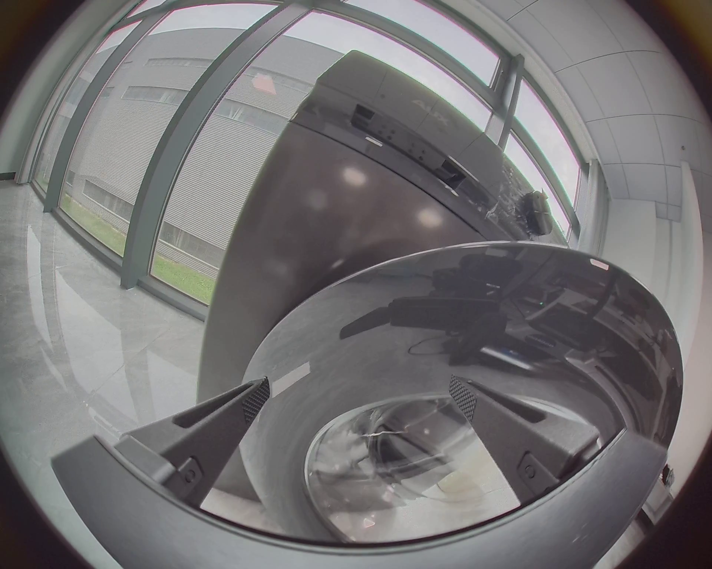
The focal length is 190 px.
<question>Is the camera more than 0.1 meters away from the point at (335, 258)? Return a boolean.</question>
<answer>True</answer>
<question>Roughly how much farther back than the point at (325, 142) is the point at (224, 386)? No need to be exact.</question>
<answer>The point at (224, 386) sits 0.04 meters further back.</answer>
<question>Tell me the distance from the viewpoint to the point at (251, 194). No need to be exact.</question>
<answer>About 0.14 meters.</answer>
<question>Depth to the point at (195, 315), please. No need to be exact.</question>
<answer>I'd say 0.79 meters.</answer>
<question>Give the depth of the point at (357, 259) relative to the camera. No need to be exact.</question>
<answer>The camera is 0.17 meters from the point at (357, 259).</answer>
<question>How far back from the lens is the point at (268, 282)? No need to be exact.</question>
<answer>That's 0.16 meters.</answer>
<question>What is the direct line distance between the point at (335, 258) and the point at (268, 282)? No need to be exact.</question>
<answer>approx 0.06 meters</answer>
